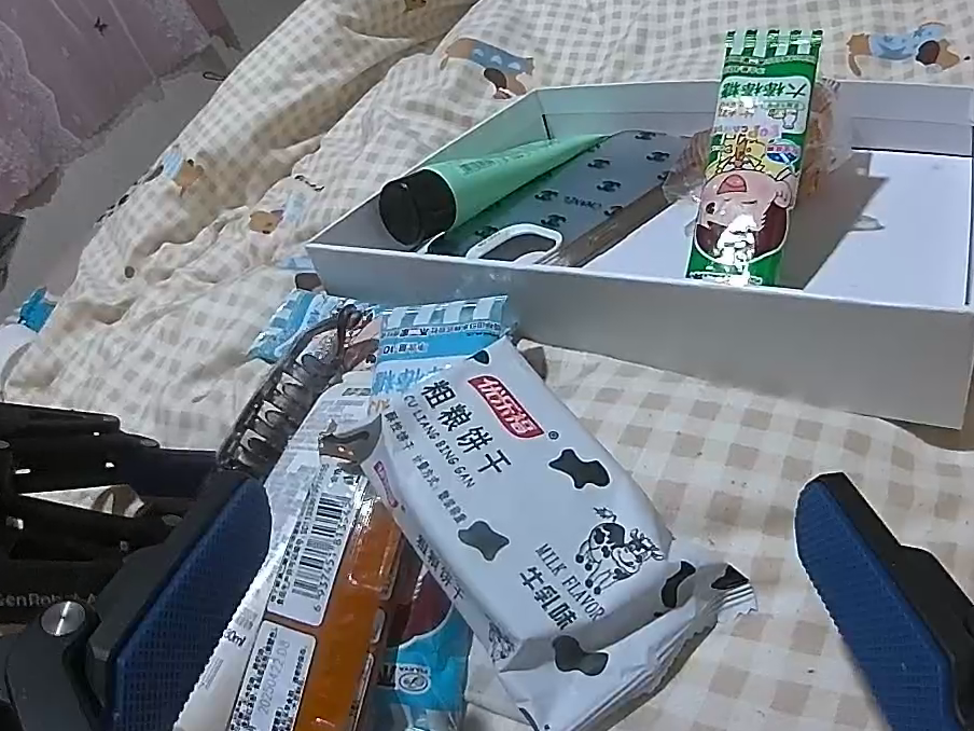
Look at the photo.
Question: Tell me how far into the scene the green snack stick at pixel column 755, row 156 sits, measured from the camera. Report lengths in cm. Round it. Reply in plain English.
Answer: Seen from the camera, the green snack stick at pixel column 755, row 156 lies at a depth of 23 cm.

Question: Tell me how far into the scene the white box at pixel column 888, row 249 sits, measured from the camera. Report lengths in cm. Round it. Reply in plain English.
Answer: Seen from the camera, the white box at pixel column 888, row 249 lies at a depth of 23 cm.

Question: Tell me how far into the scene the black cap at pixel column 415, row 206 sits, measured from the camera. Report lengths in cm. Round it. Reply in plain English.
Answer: Seen from the camera, the black cap at pixel column 415, row 206 lies at a depth of 30 cm.

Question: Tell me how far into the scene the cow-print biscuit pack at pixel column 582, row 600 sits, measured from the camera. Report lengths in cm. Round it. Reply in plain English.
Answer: Seen from the camera, the cow-print biscuit pack at pixel column 582, row 600 lies at a depth of 12 cm.

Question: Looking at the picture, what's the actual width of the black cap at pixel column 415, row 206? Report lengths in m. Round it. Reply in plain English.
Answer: The physical width of the black cap at pixel column 415, row 206 comes out to 0.04 m.

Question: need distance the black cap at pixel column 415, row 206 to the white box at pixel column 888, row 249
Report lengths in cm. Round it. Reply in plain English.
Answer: Taking depth into account, the black cap at pixel column 415, row 206 and the white box at pixel column 888, row 249 are 21 cm apart.

